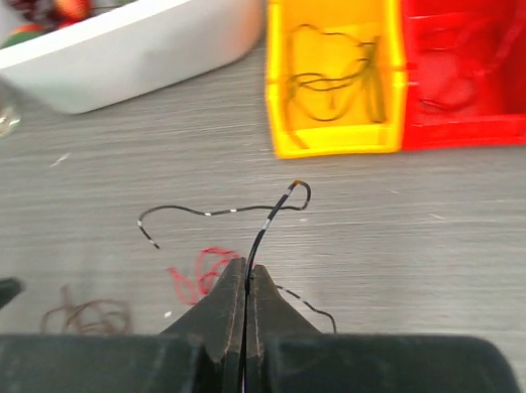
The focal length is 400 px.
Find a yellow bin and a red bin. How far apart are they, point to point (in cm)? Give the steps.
Yellow bin: at (336, 77), depth ≈ 43.3 cm
Red bin: at (485, 63), depth ≈ 40.0 cm
Offset in the image plane ≈ 14.5 cm
Depth offset = 43.3 − 40.0 = 3.3 cm
Straight-line distance = √(offset in the image plane² + depth offset²) = √(14.5² + 3.3²) = 14.9 cm
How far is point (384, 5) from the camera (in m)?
0.365
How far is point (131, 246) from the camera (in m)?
0.437
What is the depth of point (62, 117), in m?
0.495
